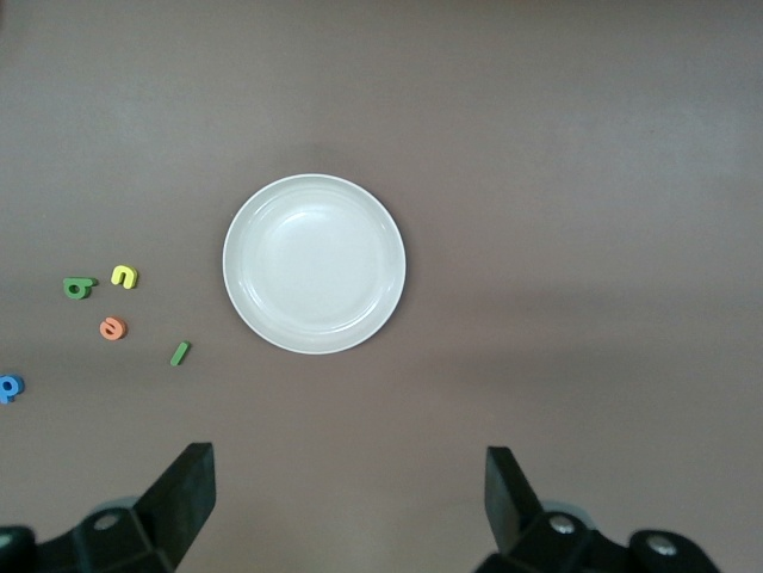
Are my fingertips within 20 centimetres of the plate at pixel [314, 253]?
Answer:
No.
